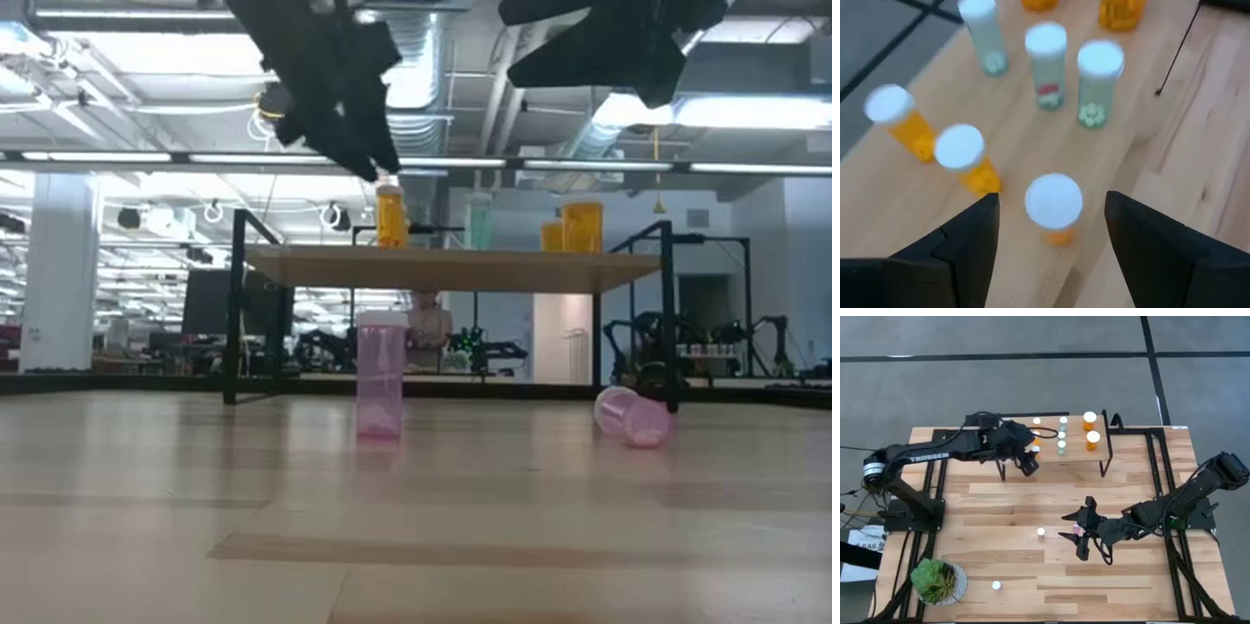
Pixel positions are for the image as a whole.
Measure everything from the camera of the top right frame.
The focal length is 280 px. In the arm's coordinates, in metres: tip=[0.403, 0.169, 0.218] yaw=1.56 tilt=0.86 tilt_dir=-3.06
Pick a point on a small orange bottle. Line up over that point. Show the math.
Small orange bottle: at (1054, 208)
Where the gripper would land: (1053, 218)
Offset right in the image ~ 0.001 m
Offset up in the image ~ 0.005 m
Image right, in the arm's axes = (cos(yaw), sin(yaw)) = (cos(1.56), sin(1.56)) = (0.011, 1.000)
Image up, in the arm's axes = (-sin(yaw), cos(yaw)) = (-1.000, 0.011)
Move = offset right * image right + offset up * image up = 0.001 * (0.011, 1.000) + 0.005 * (-1.000, 0.011) = (-0.005, 0.001) m
Target = tip + move = (0.403, 0.169) + (-0.005, 0.001) = (0.398, 0.170) m
Length of the move = sqrt((-0.005)**2 + 0.001**2) = 0.005 m
Lined up before moving (within 0.02 m)? 0.005 < 0.02, so yes
